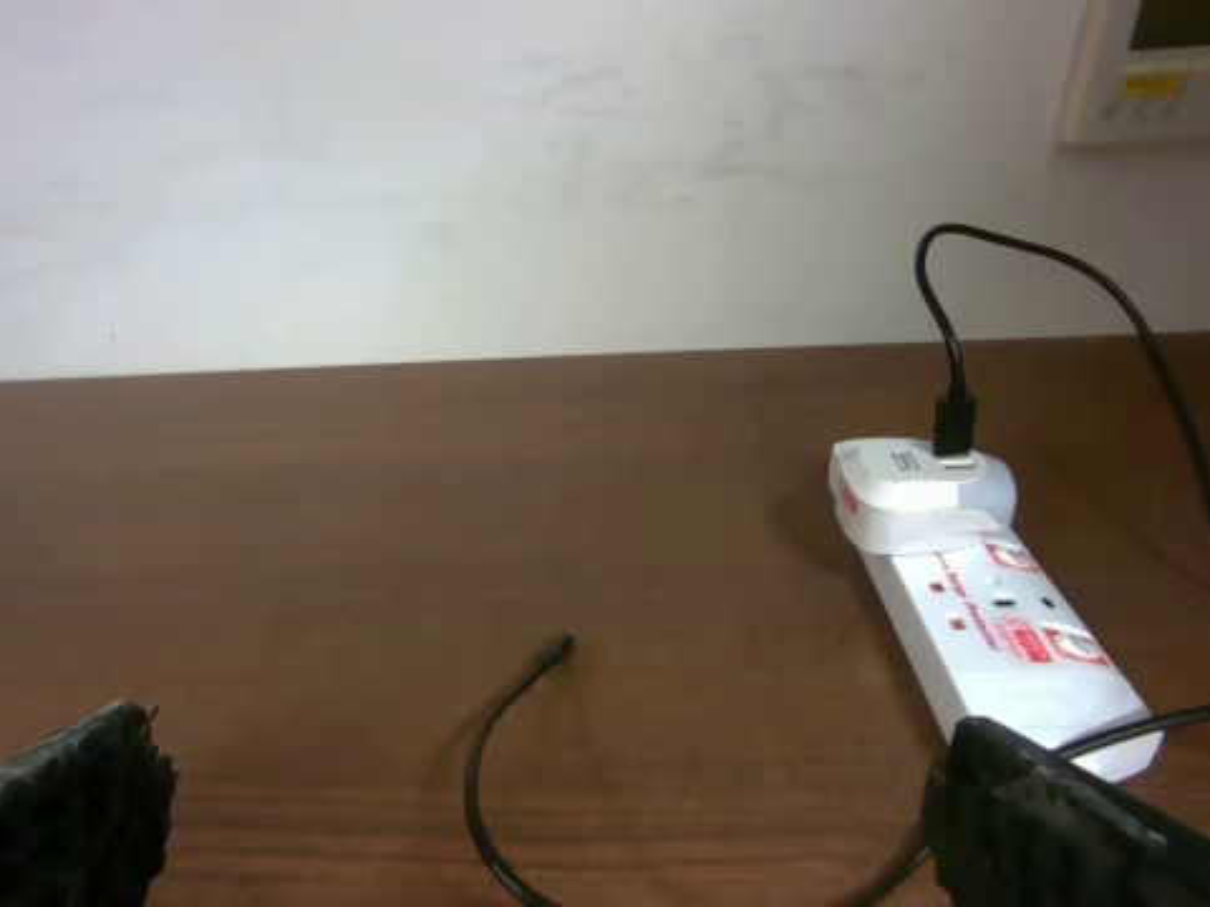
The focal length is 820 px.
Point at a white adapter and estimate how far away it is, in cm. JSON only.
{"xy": [1012, 666], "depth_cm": 29.4}
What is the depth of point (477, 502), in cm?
45.7
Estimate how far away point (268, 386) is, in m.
0.61
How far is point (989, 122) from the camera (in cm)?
53.9
